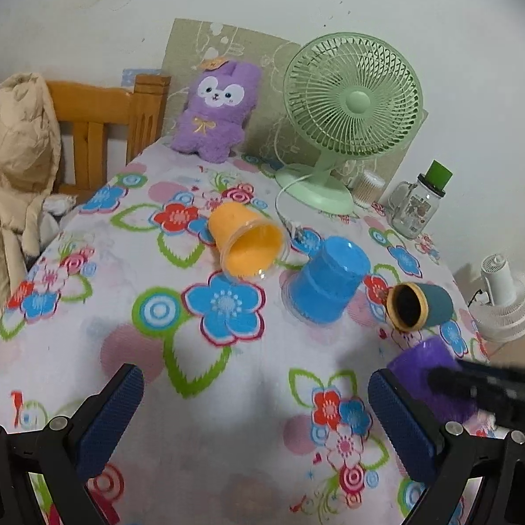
If the photo were rotated 180 degrees, which side of the green fan would the purple plush toy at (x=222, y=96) be on, left or right?
right
If the arm swaps the places of the blue cup at (x=320, y=292) and the purple plush toy, which way does the purple plush toy travel in the image, right or left?
right
Could the gripper sweep through the whole right half of the photo and hit the green fan?
yes
